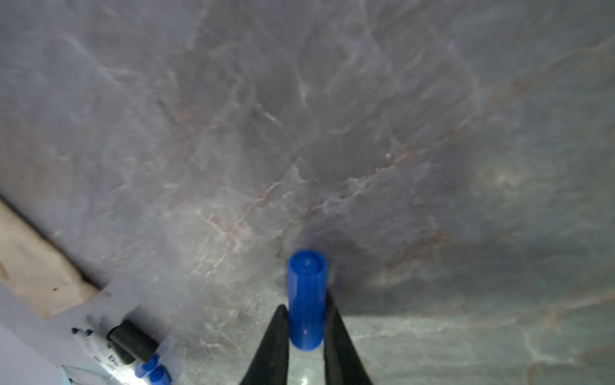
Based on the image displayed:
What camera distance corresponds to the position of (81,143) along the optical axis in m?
0.10

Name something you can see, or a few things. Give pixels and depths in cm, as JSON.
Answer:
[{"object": "blue pen cap", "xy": [307, 297], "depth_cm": 8.1}]

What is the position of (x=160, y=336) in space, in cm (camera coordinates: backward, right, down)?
(-18.2, -11.4, 10.4)

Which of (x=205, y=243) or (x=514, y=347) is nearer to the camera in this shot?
(x=514, y=347)

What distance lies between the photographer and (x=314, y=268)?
7.9 centimetres

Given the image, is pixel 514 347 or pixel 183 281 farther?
pixel 183 281

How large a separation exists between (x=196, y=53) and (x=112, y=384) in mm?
525

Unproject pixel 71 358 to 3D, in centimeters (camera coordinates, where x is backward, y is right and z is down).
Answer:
(-37.7, -37.9, 24.8)

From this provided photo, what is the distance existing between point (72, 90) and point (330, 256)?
0.355 ft

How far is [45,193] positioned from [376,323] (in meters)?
0.18

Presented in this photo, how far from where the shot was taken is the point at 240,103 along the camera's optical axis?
0.06 m

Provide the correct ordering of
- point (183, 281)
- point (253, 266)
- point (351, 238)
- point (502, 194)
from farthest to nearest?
point (183, 281)
point (253, 266)
point (351, 238)
point (502, 194)

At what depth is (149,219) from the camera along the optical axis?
0.11 metres

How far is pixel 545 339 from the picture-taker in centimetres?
7.2

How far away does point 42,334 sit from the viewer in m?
0.35

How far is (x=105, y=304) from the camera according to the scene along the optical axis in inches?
7.34

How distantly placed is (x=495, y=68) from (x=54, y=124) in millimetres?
150

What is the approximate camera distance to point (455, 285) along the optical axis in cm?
7.3
